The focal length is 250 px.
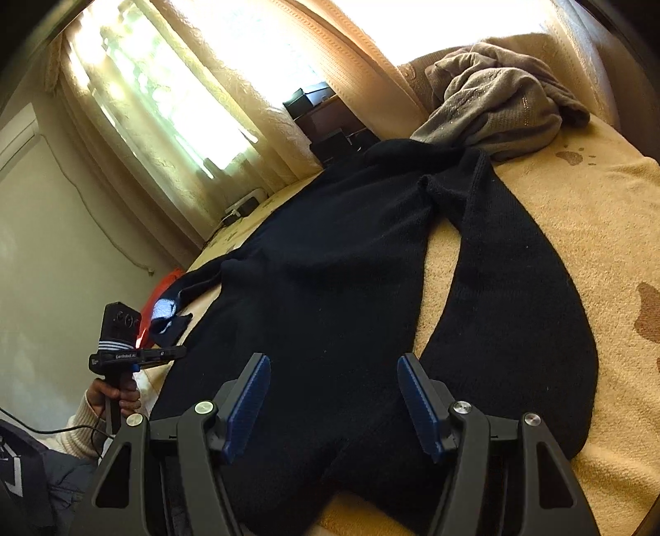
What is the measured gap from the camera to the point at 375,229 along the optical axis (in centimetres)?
25.5

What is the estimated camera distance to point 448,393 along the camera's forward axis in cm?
8.5

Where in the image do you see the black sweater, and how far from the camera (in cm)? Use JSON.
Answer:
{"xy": [330, 297], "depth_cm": 22.3}

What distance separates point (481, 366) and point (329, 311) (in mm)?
131

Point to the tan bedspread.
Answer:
(598, 231)

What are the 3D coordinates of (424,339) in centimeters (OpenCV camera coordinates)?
(5.8, 3.2, 15.0)

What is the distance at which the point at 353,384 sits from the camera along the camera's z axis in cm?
15.3

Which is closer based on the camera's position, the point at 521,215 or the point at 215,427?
the point at 215,427

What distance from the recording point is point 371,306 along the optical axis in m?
0.19

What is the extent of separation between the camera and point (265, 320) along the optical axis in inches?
10.11

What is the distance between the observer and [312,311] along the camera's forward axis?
226 mm

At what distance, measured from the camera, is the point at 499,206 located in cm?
16.3

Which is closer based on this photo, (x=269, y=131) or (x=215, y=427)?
(x=215, y=427)

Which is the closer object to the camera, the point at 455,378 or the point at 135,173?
the point at 455,378

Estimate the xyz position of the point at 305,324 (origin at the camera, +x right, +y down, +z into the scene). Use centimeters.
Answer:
(-2.4, 3.1, 21.9)

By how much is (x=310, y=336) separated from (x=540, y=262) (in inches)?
7.16

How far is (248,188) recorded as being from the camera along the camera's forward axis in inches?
31.87

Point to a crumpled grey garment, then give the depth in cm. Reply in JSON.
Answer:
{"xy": [495, 107], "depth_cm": 19.5}

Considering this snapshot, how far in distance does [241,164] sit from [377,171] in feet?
1.87

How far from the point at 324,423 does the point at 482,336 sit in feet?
0.35
